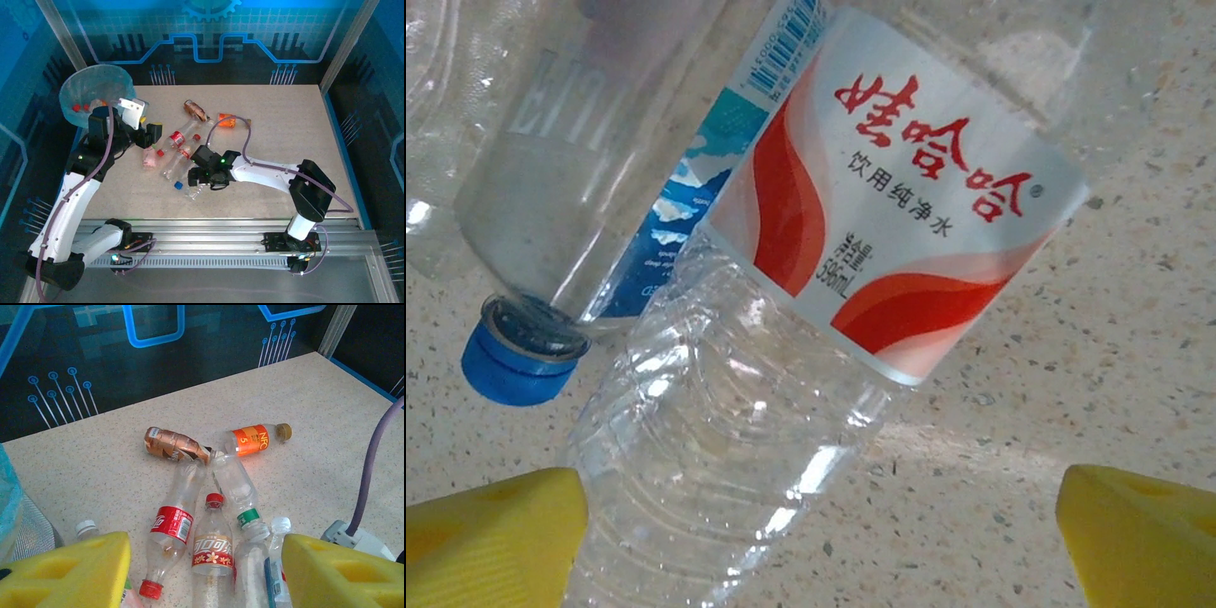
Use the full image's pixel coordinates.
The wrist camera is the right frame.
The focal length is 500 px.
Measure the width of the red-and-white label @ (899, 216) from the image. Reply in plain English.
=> 0.052 m, roughly.
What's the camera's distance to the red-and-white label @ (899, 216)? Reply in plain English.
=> It's 0.083 m away.
